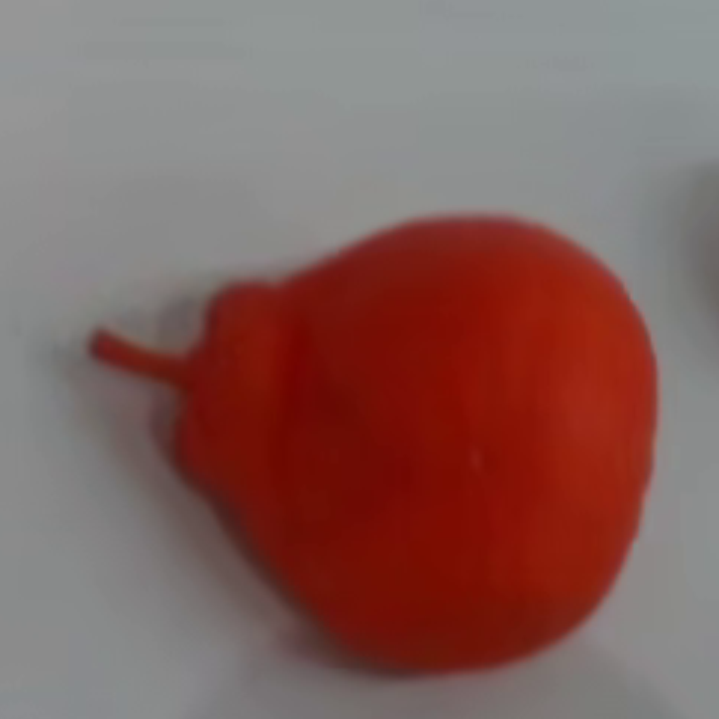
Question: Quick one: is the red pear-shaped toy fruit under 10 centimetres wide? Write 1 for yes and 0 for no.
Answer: 1

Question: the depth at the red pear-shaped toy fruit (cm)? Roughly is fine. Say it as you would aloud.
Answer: Thirty centimetres.

